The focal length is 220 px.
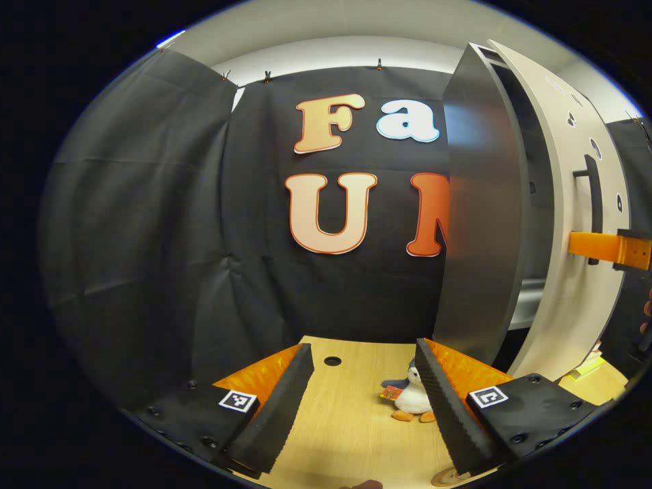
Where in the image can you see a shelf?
(530, 299)

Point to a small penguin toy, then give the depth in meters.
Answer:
(411, 401), 0.326 meters

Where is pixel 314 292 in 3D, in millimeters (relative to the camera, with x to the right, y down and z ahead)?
(-45, 202, 792)

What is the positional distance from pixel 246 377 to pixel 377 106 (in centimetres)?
97.1

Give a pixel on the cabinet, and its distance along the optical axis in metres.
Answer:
[483, 204], 0.313 metres

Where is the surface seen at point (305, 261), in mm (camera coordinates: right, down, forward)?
(-74, 71, 791)

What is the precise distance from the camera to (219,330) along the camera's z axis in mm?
715

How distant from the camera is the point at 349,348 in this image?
0.697 m

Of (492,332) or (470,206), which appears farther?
(470,206)

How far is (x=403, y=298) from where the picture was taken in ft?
2.311

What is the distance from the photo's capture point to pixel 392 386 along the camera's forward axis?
0.364 meters

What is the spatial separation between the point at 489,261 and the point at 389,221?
0.436m

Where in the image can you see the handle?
(595, 197)

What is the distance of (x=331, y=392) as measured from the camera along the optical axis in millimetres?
456

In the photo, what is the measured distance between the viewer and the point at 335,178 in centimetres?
74.3

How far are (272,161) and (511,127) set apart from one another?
81.4cm

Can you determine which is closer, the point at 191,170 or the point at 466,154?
the point at 466,154

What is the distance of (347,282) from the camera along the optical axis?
0.752 metres

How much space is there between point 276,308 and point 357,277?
386 mm

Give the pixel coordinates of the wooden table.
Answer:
(347, 421)

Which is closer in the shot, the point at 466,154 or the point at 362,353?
the point at 466,154

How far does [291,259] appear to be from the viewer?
0.810m
